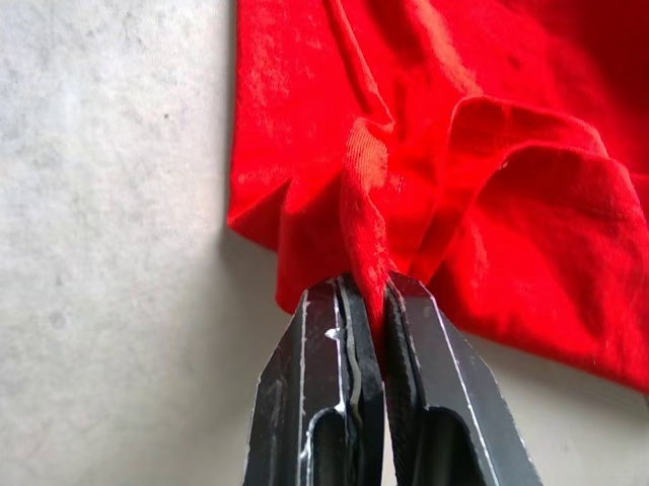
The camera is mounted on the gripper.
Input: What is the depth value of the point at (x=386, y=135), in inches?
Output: Maybe 5.2 in.
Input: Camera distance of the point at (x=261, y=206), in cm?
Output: I'd estimate 12.4 cm.
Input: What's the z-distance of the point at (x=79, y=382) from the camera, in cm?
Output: Estimated at 13.6 cm.
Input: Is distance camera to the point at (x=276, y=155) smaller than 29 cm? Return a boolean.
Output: True
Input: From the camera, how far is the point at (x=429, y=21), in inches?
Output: The point at (x=429, y=21) sits about 5.9 in away.
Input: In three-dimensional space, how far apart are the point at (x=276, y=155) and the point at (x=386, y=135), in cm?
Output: Best guess: 3.8 cm.
